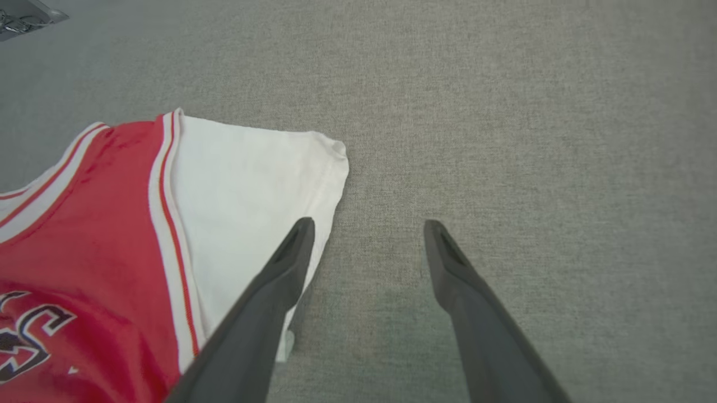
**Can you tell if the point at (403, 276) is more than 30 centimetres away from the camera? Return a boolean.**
false

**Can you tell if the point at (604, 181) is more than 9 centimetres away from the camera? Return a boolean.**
true

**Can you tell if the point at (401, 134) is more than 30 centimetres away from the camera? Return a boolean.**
false

